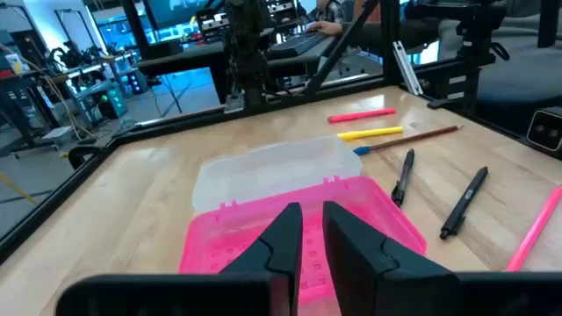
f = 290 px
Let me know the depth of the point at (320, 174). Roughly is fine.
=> 0.41 m
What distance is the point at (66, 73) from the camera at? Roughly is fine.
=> 3.48 m
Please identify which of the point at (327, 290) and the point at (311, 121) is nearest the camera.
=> the point at (327, 290)
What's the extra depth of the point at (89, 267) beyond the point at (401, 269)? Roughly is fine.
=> 0.28 m
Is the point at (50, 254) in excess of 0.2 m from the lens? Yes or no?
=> yes
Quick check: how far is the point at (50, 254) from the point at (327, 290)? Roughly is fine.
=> 0.37 m
